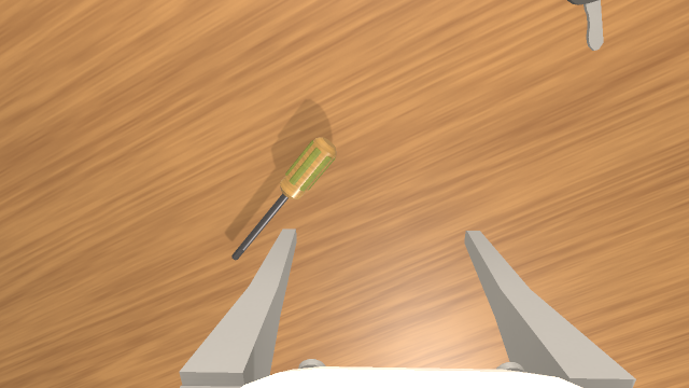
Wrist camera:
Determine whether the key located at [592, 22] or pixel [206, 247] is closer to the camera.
The key located at [592, 22] is closer.

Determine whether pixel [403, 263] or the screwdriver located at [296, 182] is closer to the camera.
The screwdriver located at [296, 182] is closer.

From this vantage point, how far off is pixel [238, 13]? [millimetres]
About 219 millimetres from the camera.

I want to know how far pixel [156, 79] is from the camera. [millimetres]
Looks like 233 millimetres.

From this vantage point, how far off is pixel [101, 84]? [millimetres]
Looks like 235 millimetres.

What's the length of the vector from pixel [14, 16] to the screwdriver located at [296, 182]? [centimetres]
About 18.2 centimetres apart.

